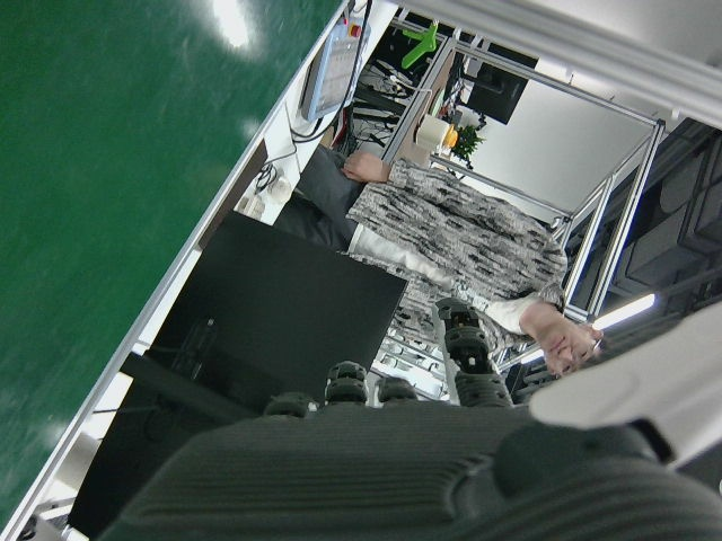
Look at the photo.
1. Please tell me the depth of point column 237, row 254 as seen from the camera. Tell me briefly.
Approximately 766 millimeters.
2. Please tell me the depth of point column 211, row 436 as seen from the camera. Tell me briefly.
Approximately 95 millimeters.
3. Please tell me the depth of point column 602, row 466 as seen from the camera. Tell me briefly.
Approximately 65 millimeters.
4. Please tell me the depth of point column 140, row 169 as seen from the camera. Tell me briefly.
Approximately 291 millimeters.
